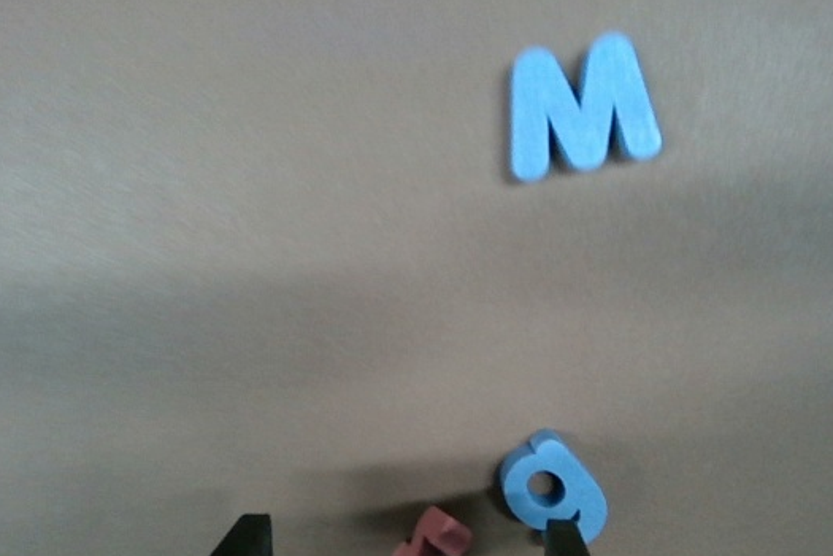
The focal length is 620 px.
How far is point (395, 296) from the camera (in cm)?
17.0
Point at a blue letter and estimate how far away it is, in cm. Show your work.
Pixel: (611, 102)
Endpoints: (511, 118), (645, 93)
Apparent size = sqrt((645 - 511)^2 + (118 - 93)^2) = 136 px
Actual size ≈ 3.4 cm
Depth = focal length * actual size / apparent size = 620 * 3.4 / 136 = 15.5 cm
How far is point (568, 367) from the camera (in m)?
0.174
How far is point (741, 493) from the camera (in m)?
0.181
